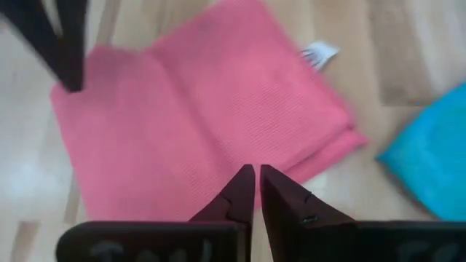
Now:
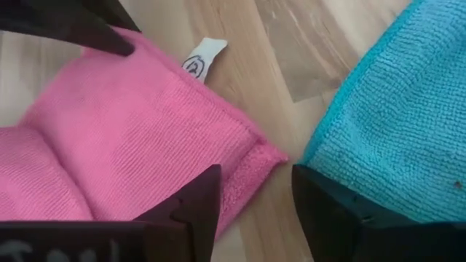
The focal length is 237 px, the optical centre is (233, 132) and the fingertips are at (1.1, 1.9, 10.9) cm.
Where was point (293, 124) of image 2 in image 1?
[378, 121]
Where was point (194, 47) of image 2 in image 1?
[313, 41]
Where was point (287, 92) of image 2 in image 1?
[379, 97]
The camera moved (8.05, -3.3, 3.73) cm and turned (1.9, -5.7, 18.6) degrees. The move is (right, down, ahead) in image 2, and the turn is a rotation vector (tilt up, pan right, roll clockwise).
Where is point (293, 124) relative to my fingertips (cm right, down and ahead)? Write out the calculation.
Same point in image 1: (378, 121)
Lens distortion: small
Corrected for the turn = (378, 121) rotated by (-1.9, 5.7, -18.6) degrees = (401, 76)
Disparity in x = 401 - 293 = 108 px
Pixels from centre = 401 - 233 = 168 px
Depth = (focal length * move right - pixels from centre * move ahead) / disparity = (237 * 8.05 - 168 * 3.73) / 108 = (1907.85 - 626.64) / 108 = 1281.21 / 108 = 11.9 cm
Right of the camera = (x - centre x) * depth / focal length = (293 - 233) * 11.9 / 237 = 3.0 cm
Down from the camera = (y - centre y) * depth / focal length = (124 - 132) * 11.9 / 237 = -0.4 cm
Offset = (right, down, depth) - fingertips = (3.0, -0.4, 11.9) - (1.1, 1.9, 10.9) = (1.9, -2.3, 1.0) cm
Between the fingers? no
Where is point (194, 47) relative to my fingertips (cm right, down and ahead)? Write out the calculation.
Same point in image 1: (313, 41)
Lens distortion: small
Corrected for the turn = (313, 41) rotated by (-1.9, 5.7, -18.6) degrees = (305, 22)
Disparity in x = 305 - 194 = 111 px
Pixels from centre = 305 - 233 = 72 px
Depth = (focal length * move right - pixels from centre * move ahead) / disparity = (237 * 8.05 - 72 * 3.73) / 111 = (1907.85 - 268.56) / 111 = 1639.29 / 111 = 14.8 cm
Right of the camera = (x - centre x) * depth / focal length = (194 - 233) * 14.8 / 237 = -2.4 cm
Down from the camera = (y - centre y) * depth / focal length = (47 - 132) * 14.8 / 237 = -5.3 cm
Offset = (right, down, depth) - fingertips = (-2.4, -5.3, 14.8) - (1.1, 1.9, 10.9) = (-3.5, -7.2, 3.9) cm
Between the fingers? no
